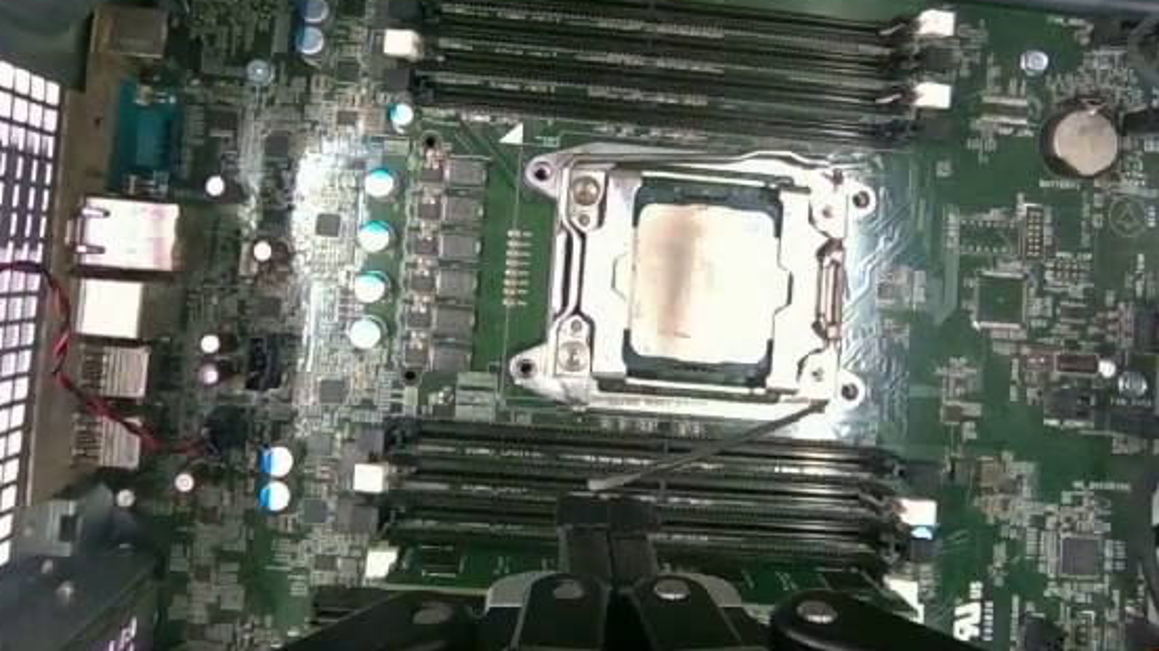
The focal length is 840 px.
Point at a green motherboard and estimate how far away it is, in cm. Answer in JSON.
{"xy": [376, 150], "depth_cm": 23.9}
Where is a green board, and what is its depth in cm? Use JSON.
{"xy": [998, 267], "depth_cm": 24.9}
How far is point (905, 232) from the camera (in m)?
0.248
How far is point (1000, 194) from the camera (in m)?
0.250
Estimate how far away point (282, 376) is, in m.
0.233
